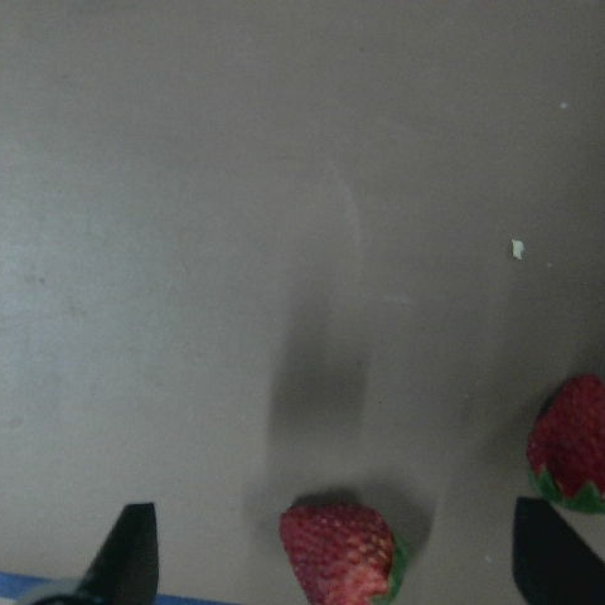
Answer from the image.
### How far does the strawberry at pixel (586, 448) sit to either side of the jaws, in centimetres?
Right by 6.9 centimetres.

